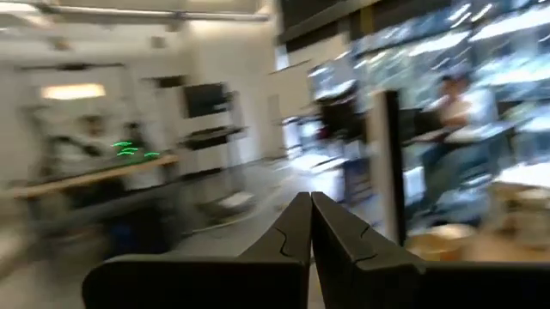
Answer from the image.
Query: Tell me the distance from the viewpoint to point (344,41).
A. 4.11 meters B. 2.84 meters C. 5.93 meters D. 1.97 meters
Result: A.
Query: Tell me the distance from the camera to point (79,257).
A. 4.24 meters B. 2.93 meters
Result: B.
Query: How far does the camera sit from point (65,57)?
A. 3.73 meters B. 7.87 meters
Result: A.
Query: How far away from the viewer does point (206,22) sit?
A. 9.29 meters B. 4.63 meters
Result: B.
Query: Is point (76,98) less than 9 meters from the camera?
A. No B. Yes
Result: B.
Query: Which is nearer in depth, point (102,108) or point (522,219)?
A. point (522,219) B. point (102,108)
Result: A.
